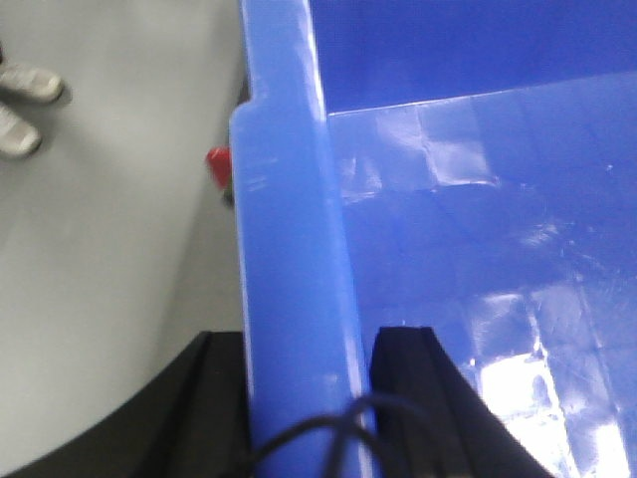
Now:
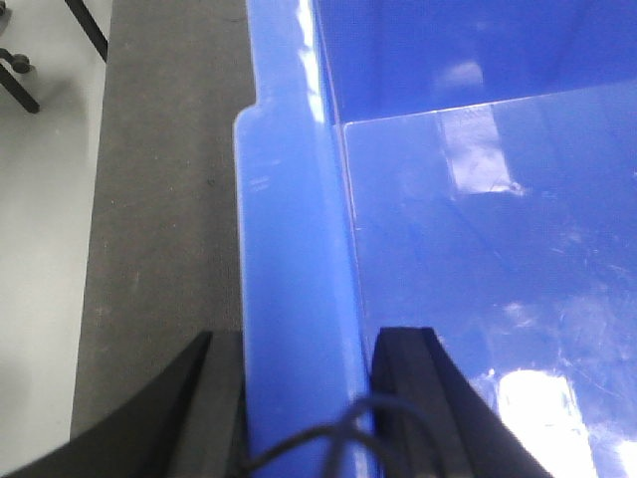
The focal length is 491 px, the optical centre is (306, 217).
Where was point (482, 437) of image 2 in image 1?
on the gripper
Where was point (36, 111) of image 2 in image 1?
out of view
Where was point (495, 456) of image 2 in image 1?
on the gripper
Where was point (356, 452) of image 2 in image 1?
moved
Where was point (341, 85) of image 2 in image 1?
[327, 75]
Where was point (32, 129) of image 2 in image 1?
out of view
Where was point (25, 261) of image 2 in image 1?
out of view
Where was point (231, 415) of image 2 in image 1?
on the gripper
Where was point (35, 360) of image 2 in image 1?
out of view
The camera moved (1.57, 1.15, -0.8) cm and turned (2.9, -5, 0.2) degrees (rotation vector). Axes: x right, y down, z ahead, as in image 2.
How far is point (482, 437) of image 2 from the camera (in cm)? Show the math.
In image 1: it moves with the camera, so can't triangulate
Depth by eye ≈ 6.7 cm
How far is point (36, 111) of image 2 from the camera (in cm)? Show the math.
In image 1: out of view, so can't triangulate
Depth by eye ≈ 190.4 cm
